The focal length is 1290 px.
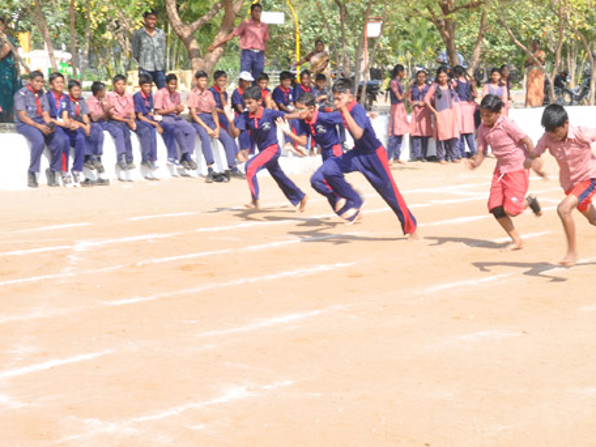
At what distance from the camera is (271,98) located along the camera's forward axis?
705 inches

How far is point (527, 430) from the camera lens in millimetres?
5484

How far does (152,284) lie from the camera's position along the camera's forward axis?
9392 mm

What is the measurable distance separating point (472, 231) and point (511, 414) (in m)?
6.40

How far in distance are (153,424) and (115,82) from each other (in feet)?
38.2

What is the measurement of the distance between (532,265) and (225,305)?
2719mm

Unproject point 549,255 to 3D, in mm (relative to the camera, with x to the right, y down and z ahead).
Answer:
(2068, 264, 10490)

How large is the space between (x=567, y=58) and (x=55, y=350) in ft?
147

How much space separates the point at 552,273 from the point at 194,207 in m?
5.85

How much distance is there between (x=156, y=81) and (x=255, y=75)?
1484 millimetres

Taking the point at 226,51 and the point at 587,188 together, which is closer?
the point at 587,188

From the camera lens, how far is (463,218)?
1309 centimetres

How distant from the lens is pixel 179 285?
931 centimetres

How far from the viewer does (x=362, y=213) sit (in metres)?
13.6

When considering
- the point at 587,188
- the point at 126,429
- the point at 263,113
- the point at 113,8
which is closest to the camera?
the point at 126,429

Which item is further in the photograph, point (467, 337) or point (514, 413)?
point (467, 337)

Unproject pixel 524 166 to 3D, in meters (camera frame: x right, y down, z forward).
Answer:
(1.81, -0.46, 10.22)

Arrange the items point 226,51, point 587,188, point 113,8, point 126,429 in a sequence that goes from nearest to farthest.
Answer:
point 126,429 → point 587,188 → point 113,8 → point 226,51

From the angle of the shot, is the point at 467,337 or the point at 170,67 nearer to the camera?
the point at 467,337

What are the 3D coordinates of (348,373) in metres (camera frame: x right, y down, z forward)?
(0.26, 0.76, 6.56)

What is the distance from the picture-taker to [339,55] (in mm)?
40227

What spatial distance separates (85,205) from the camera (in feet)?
48.0

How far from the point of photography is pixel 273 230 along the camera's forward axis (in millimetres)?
12329
